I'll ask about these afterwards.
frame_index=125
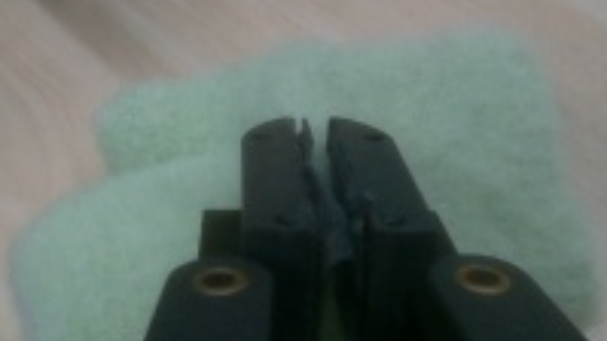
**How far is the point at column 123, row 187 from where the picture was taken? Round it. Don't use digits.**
Sixteen centimetres.

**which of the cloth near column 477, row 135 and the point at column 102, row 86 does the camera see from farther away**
The point at column 102, row 86.

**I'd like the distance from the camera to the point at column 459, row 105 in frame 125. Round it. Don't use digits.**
Sixteen centimetres.

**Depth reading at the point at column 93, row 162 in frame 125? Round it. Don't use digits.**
Seventeen centimetres.

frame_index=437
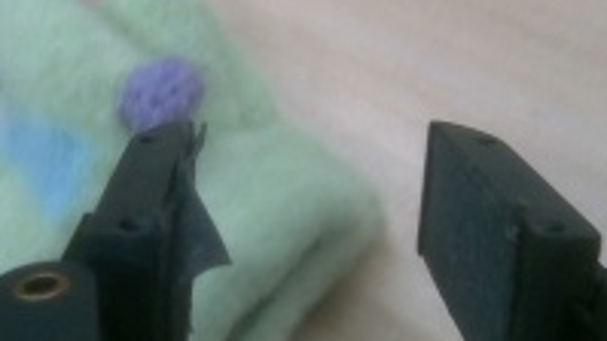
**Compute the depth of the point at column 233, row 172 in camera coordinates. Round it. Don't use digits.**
Fifteen centimetres.

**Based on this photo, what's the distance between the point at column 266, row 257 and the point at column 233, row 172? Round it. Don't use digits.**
Three centimetres.

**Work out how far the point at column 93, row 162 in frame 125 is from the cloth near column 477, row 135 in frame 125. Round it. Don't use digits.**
Ten centimetres.

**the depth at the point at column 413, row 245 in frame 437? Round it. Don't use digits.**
Fifteen centimetres.

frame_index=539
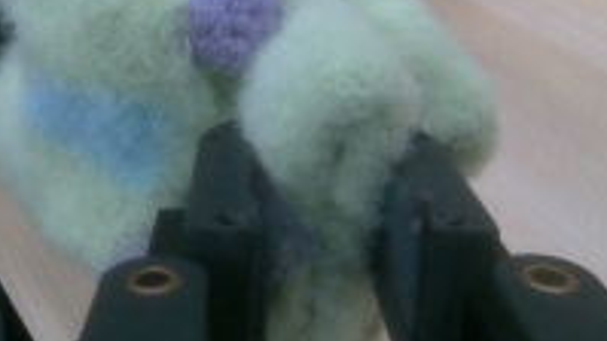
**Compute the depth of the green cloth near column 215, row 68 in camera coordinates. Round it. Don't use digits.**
Nine centimetres.

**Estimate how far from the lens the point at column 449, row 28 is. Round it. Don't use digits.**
Twenty-three centimetres.

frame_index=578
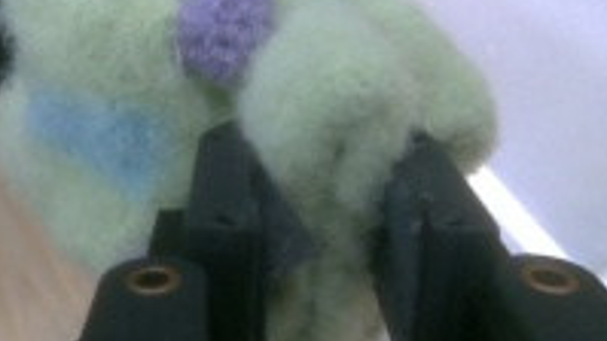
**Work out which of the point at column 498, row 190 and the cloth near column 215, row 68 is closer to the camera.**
The cloth near column 215, row 68.

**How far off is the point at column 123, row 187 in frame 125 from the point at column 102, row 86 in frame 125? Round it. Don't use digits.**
Three centimetres.

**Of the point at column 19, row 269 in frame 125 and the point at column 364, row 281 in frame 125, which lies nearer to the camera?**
The point at column 364, row 281 in frame 125.

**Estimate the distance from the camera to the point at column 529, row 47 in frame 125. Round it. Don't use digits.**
Seventeen centimetres.

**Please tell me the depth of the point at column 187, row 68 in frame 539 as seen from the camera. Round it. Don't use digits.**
Nine centimetres.

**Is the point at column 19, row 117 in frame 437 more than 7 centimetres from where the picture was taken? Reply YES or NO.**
YES.

